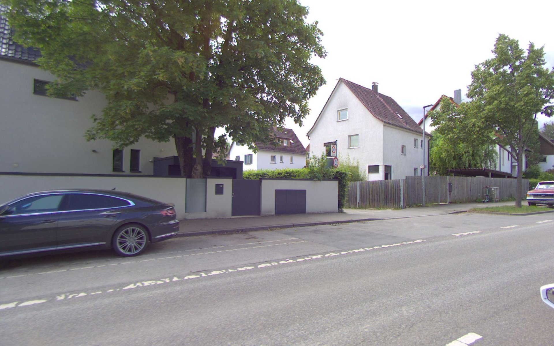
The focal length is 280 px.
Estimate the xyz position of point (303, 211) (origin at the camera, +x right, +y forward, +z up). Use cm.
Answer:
(114, 1331, -164)

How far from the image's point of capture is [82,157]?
1323cm

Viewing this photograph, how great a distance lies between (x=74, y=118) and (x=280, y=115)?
9465 mm

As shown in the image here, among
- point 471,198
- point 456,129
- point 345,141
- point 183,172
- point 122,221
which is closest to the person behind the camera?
point 122,221

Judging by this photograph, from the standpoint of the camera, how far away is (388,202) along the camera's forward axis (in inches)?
729

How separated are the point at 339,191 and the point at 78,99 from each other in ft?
43.4

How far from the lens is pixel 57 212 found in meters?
5.46

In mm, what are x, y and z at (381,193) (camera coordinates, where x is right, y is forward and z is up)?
(6804, 18952, -1188)

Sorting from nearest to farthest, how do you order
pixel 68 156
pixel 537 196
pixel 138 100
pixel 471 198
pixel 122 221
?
pixel 122 221, pixel 138 100, pixel 68 156, pixel 537 196, pixel 471 198

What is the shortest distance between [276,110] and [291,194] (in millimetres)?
3885

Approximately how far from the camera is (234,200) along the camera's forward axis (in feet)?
39.2

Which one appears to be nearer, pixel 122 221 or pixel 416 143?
pixel 122 221

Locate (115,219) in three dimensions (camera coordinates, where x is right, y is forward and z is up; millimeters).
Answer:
(-3414, 5927, -900)

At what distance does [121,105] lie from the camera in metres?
7.62

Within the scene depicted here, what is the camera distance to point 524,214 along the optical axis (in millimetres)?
13371

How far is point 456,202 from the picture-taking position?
1911 cm

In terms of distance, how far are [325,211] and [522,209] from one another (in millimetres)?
10481

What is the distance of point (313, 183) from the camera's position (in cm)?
1392

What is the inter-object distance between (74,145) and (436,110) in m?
21.2

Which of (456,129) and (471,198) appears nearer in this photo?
(456,129)

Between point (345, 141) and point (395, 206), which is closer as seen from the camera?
point (395, 206)

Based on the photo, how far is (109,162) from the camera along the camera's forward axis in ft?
46.0

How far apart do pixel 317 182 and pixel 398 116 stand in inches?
707
